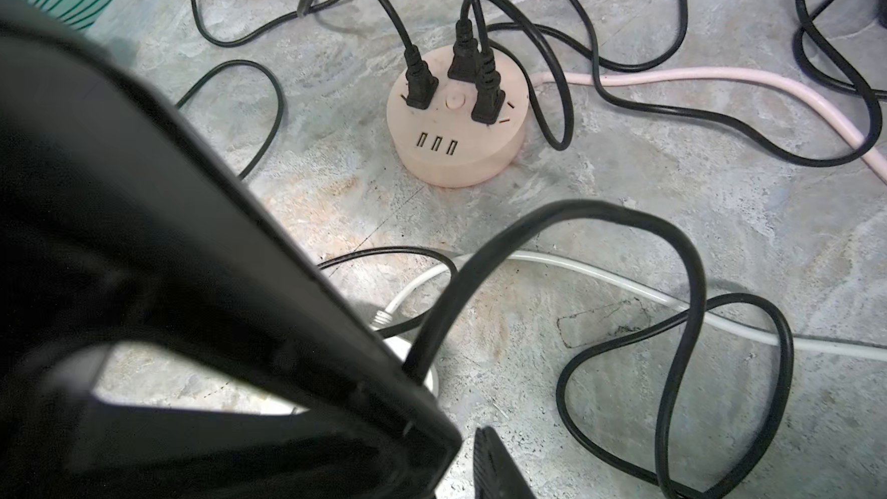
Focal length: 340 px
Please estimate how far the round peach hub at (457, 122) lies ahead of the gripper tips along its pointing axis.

20.3 centimeters.

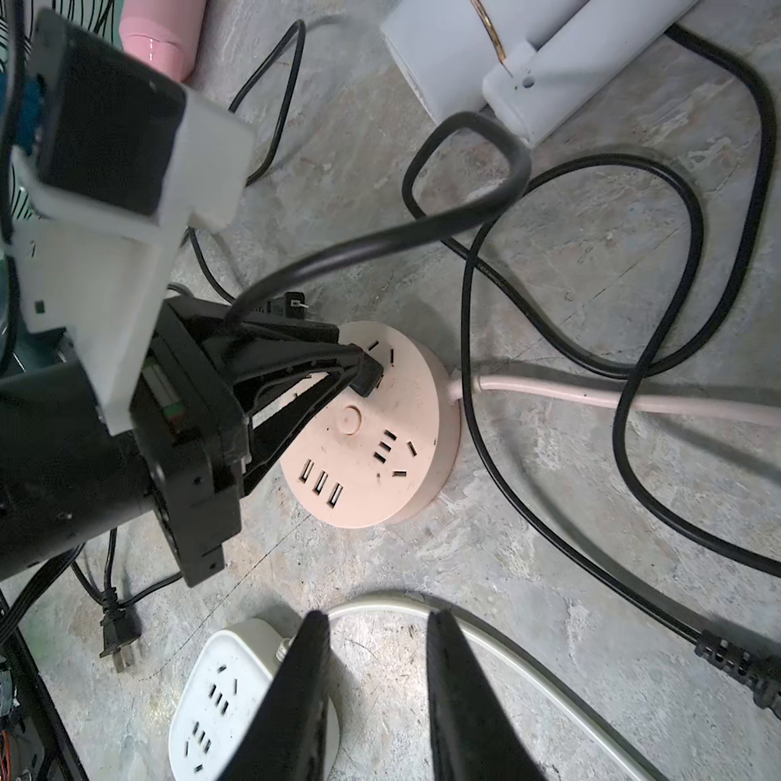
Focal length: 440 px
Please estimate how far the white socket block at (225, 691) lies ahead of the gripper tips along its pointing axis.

9.3 centimeters.

